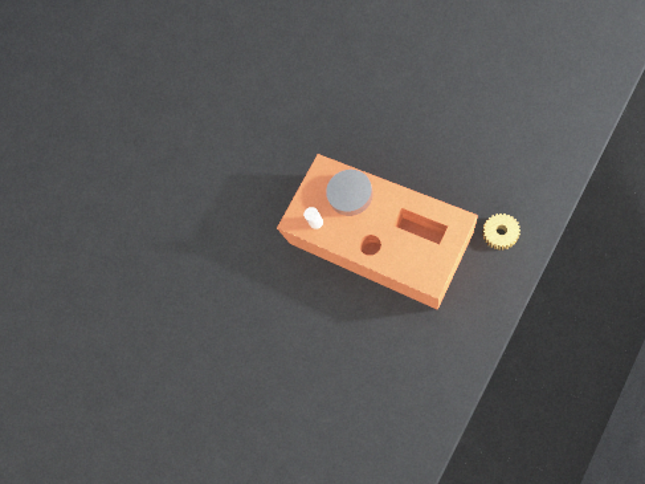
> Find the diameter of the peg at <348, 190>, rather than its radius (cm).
approx. 4 cm
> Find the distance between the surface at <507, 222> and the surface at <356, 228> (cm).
approx. 14 cm
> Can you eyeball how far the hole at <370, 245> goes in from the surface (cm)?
approx. 2 cm
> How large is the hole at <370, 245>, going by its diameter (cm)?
approx. 2 cm
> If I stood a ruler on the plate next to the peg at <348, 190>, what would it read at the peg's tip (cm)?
approx. 1 cm
